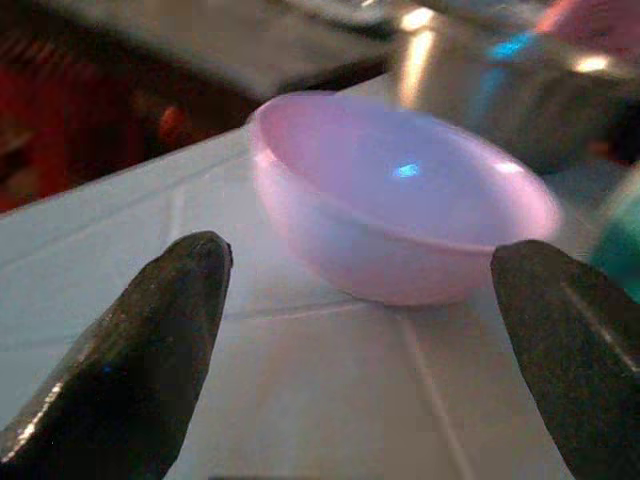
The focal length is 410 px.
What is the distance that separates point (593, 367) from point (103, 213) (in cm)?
21.5

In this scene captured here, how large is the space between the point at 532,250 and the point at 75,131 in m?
1.07

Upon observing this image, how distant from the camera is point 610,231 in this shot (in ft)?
0.68

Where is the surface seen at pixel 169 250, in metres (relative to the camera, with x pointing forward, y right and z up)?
(0.084, -0.031, -0.003)

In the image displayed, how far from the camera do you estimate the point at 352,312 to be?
0.20 metres

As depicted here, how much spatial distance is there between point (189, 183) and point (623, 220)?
0.779ft

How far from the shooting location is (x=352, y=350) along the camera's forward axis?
7.09 inches

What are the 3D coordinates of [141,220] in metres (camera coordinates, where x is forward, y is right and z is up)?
(0.214, -0.094, 0.007)

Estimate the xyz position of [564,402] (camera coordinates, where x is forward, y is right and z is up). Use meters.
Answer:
(0.073, 0.044, -0.030)

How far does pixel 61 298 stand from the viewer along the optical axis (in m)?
0.16

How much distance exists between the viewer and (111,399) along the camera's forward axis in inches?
2.20

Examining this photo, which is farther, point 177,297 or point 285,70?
point 285,70

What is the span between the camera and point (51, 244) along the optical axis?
0.604 feet

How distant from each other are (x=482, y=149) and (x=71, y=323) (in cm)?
21.8

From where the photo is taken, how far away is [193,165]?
0.27 m

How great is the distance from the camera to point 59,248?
18.4 cm

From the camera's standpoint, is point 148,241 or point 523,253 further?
point 148,241

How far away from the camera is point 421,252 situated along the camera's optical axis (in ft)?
0.44

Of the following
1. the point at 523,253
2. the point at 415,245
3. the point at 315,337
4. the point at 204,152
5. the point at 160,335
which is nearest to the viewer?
the point at 160,335

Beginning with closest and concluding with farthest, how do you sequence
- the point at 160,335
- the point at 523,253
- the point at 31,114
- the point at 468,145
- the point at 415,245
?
the point at 160,335 → the point at 523,253 → the point at 415,245 → the point at 468,145 → the point at 31,114

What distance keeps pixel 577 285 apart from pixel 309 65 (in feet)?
1.73

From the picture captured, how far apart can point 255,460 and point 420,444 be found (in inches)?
2.45

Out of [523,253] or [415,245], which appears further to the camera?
[415,245]
